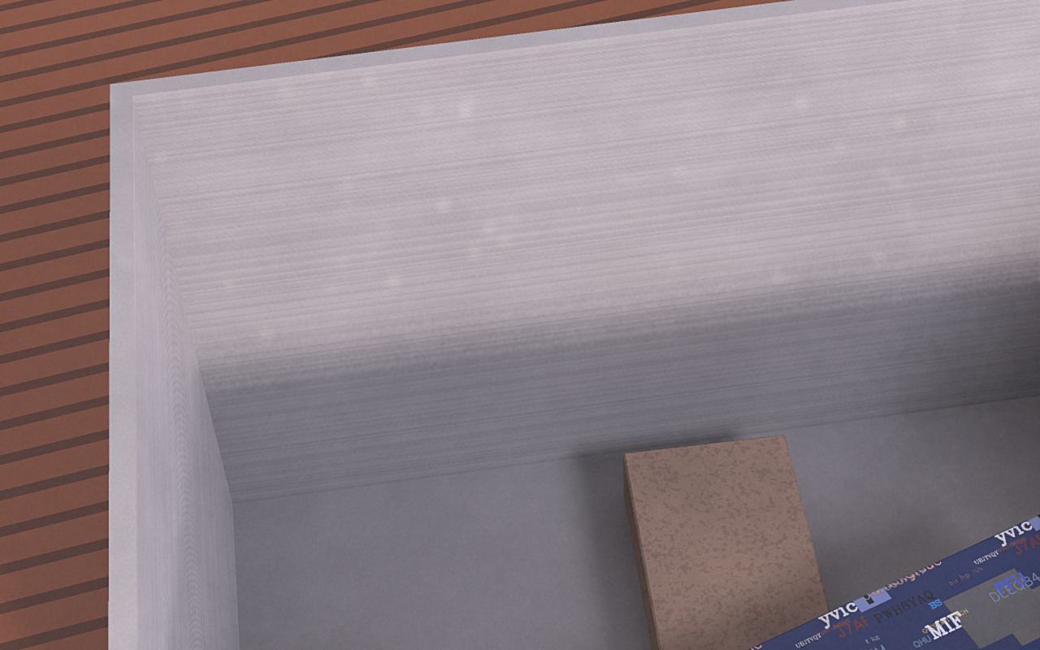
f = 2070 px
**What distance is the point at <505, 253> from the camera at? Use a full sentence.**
Looking through the camera, the point at <505, 253> is about 29.5 inches away.

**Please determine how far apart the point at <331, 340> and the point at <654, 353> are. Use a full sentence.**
The segment joining the point at <331, 340> and the point at <654, 353> has a length of 4.9 inches.

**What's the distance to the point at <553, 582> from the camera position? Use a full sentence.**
The camera is separated from the point at <553, 582> by 31.5 inches.

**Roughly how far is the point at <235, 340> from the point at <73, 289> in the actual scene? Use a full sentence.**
The 3D distance between the point at <235, 340> and the point at <73, 289> comes to 7.3 inches.

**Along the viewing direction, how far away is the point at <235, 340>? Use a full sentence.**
The point at <235, 340> appears at a camera distance of 30.1 inches.

